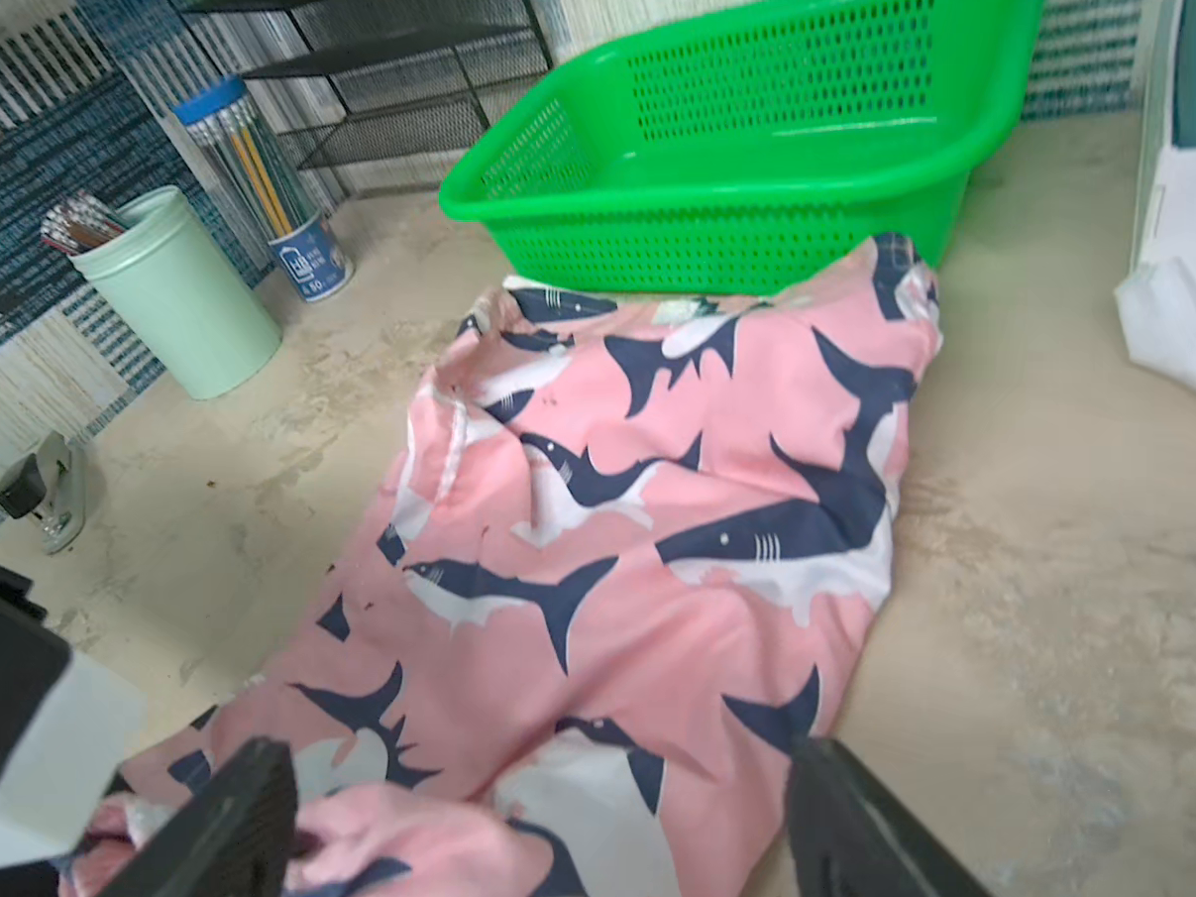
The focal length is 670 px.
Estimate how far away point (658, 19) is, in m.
0.598
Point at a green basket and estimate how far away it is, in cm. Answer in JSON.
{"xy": [706, 156], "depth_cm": 60.0}
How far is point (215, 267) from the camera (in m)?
0.615
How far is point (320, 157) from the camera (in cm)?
88.9
